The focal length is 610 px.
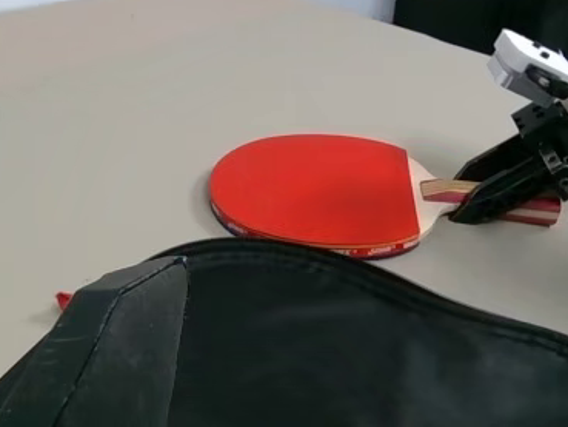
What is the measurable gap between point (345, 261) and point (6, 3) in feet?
1.810

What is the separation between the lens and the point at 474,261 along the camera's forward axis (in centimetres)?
36.7

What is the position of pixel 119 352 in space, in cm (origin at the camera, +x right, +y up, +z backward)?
(-2.0, -1.7, -7.7)

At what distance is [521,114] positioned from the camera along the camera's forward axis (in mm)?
392

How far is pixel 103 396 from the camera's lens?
0.071 m

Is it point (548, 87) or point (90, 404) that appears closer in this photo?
point (90, 404)

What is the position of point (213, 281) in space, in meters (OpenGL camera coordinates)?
(-0.037, -0.036, -0.328)

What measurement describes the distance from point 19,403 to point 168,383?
0.104 ft

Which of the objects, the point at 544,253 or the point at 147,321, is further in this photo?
the point at 544,253

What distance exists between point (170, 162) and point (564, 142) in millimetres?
268

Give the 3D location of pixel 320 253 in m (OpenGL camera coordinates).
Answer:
(0.022, -0.024, -0.353)

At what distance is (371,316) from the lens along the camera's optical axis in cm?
31.6

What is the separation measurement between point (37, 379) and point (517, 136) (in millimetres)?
390

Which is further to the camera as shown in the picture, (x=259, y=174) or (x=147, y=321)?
(x=259, y=174)

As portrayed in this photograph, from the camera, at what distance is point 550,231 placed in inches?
15.58

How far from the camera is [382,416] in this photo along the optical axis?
0.866 ft

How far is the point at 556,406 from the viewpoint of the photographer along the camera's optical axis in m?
0.272

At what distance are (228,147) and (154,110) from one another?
0.273ft

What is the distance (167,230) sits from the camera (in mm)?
374

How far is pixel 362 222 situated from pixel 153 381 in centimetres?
30.3

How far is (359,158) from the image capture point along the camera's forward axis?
45.1 cm
